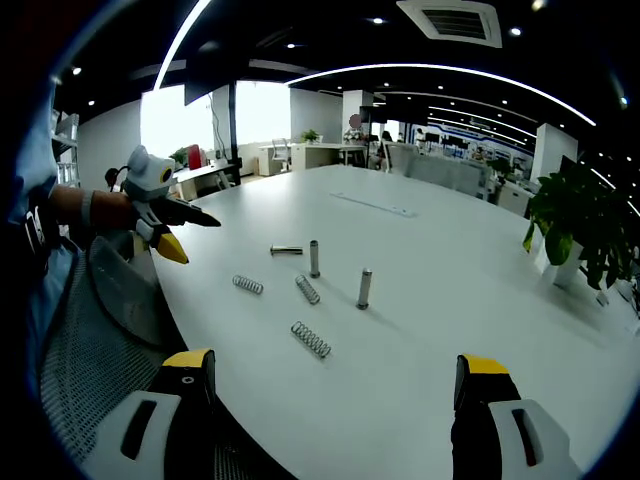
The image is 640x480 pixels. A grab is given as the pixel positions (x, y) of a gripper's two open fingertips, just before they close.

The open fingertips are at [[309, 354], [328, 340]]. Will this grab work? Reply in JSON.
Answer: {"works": true}

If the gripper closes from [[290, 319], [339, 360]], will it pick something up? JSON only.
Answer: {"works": true}

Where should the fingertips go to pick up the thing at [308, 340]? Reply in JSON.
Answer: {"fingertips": [[289, 324], [335, 356]]}

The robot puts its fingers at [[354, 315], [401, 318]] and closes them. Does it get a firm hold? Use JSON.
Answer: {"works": false, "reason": "misses"}

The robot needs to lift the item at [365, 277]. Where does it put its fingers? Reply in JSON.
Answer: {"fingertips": [[343, 289], [385, 292]]}

